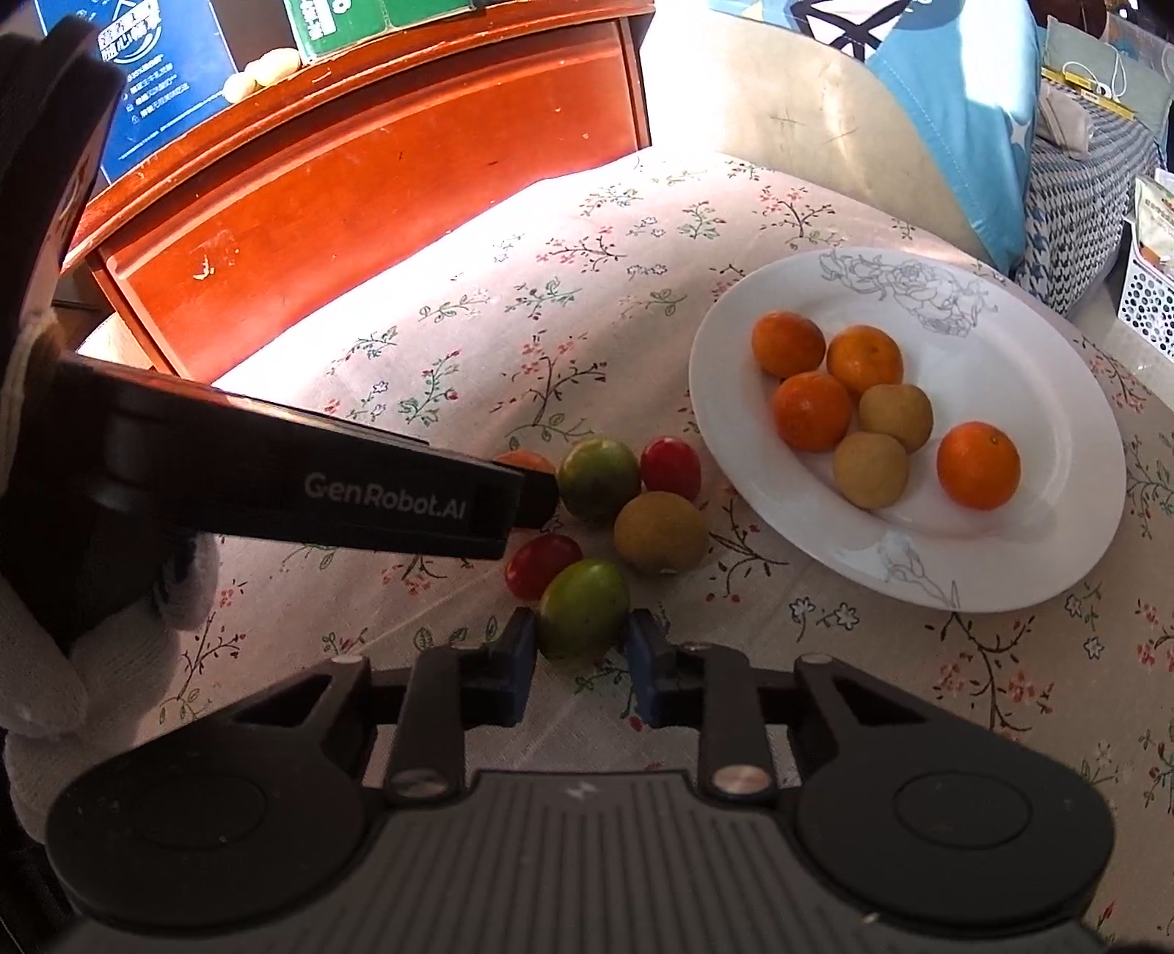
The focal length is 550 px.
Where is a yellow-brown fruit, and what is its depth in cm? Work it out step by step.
Location: (661, 533)
Endpoints: (613, 532), (708, 535)
Size in the image = sqrt((708 - 613)**2 + (535 - 532)**2) = 95 px
Real size ~ 3.1 cm
Distance = focal length * real size / size in the image = 550 * 3.1 / 95 = 17.9 cm
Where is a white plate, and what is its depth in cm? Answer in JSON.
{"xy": [1028, 353], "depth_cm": 19.1}
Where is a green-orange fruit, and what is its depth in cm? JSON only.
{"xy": [599, 478], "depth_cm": 18.3}
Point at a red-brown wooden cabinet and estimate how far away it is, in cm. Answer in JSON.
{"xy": [367, 184], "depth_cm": 32.3}
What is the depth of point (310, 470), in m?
0.09
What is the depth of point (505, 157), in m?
0.37
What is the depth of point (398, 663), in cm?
17.8
